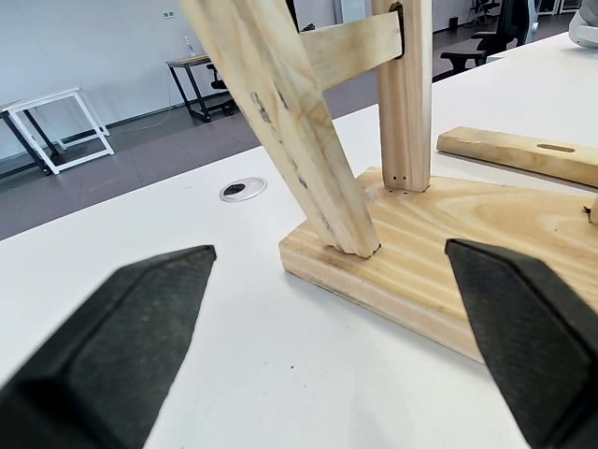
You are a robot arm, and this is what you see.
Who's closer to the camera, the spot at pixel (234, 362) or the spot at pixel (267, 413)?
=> The spot at pixel (267, 413).
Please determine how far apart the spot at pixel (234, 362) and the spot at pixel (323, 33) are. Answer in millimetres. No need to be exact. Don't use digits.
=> One hundred ninety-eight millimetres.
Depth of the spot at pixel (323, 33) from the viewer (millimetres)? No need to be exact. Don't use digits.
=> One hundred forty-two millimetres.
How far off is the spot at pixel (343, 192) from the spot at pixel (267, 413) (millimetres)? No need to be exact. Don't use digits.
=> One hundred thirty-one millimetres.
